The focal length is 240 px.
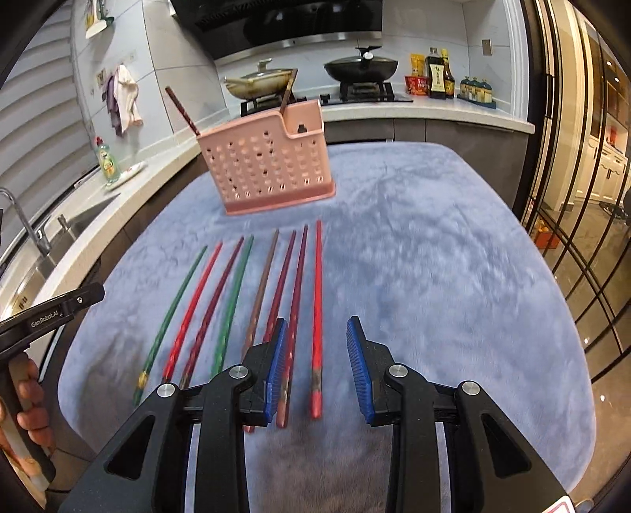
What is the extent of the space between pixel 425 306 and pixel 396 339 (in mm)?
43

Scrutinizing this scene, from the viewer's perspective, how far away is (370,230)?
29.0 centimetres

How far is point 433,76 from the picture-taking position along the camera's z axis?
75.0cm

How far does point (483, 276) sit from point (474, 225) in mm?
91

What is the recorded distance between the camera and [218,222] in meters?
0.376

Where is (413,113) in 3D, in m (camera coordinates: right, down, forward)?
(0.323, -0.511, 0.662)

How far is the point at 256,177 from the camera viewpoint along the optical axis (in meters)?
0.335

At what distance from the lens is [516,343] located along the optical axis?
0.152 meters

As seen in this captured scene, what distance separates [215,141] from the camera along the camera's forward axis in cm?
29.4

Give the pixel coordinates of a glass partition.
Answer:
(572, 197)

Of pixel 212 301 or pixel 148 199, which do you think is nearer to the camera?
pixel 212 301

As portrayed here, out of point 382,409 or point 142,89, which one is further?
point 142,89

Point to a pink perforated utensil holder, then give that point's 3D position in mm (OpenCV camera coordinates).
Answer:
(268, 161), at (-68, -145, 318)

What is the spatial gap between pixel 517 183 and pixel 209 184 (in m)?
1.217

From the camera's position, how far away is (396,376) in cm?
7.5

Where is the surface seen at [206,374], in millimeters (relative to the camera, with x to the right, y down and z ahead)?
(-100, 99, 190)

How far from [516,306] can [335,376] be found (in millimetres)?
183

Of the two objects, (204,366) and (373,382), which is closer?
(373,382)

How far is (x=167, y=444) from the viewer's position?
0.141 feet
